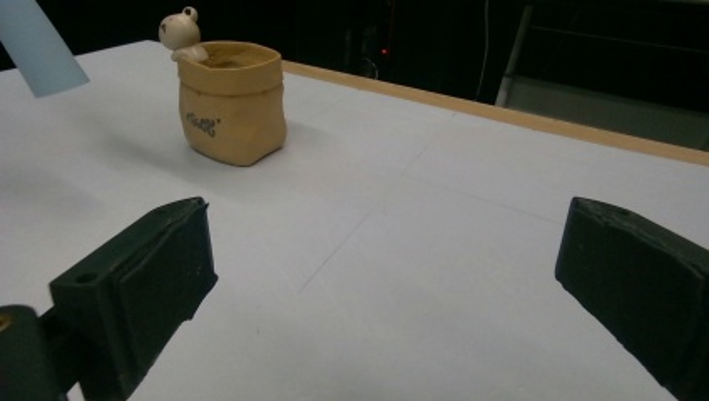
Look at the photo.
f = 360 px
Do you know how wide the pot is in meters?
0.078 m

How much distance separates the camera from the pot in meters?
0.255 m

